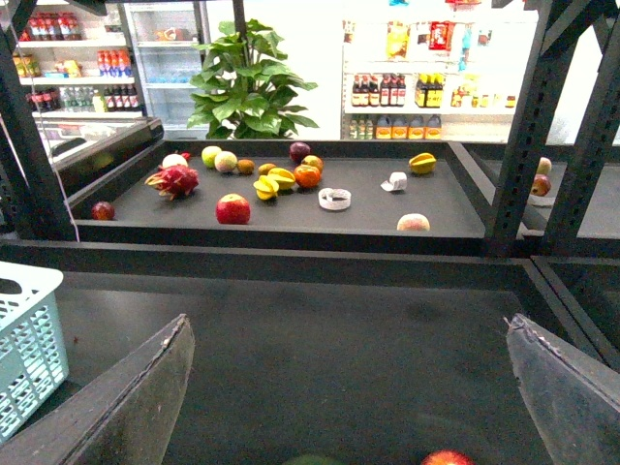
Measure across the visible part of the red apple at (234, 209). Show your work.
Actual span ≈ 9.0 cm
Opposite edges: (216, 209), (250, 209)
Span in the image = 250 - 216 = 34 px
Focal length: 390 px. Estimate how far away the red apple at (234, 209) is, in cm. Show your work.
Distance from the camera = focal length × actual span / span in the image = 390 × 9.0 / 34 = 103.2 cm
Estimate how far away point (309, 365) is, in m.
0.640
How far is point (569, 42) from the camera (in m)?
0.566
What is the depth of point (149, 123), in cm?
146.8
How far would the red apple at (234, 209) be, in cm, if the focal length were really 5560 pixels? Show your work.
Distance from the camera = focal length × actual span / span in the image = 5560 × 9.0 / 34 = 1471.8 cm
